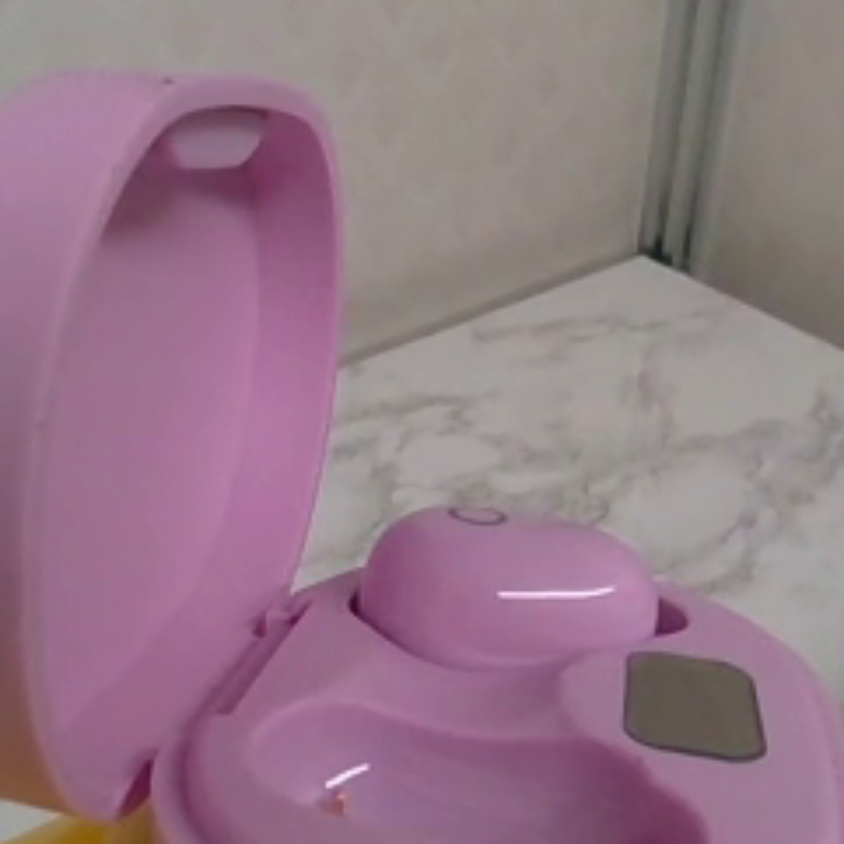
**To bring the lid toward the seated earbud at (471, 586), should the gripper drag it leftward in the image?**
no

**If the lid swapped spots with whatever lies at the centre of the frame, would the centre item head right or left?**
left

